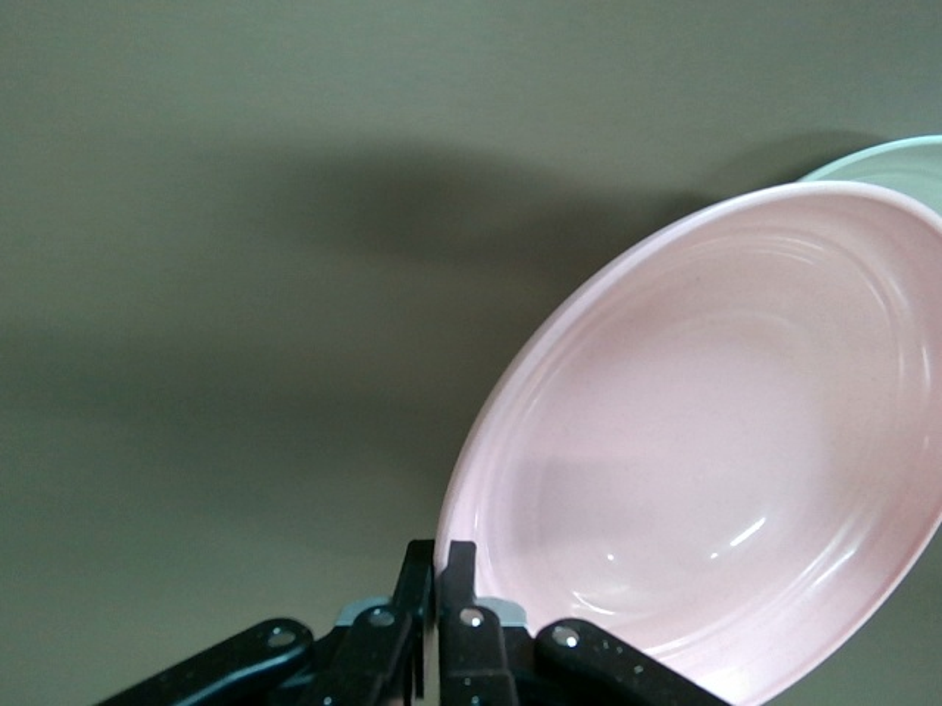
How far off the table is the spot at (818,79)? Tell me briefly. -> The spot at (818,79) is 0.0 cm above the table.
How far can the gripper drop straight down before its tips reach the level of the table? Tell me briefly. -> The fingertips are 10.8 cm off the table.
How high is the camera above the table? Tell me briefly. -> The camera is 23.1 cm above the table.
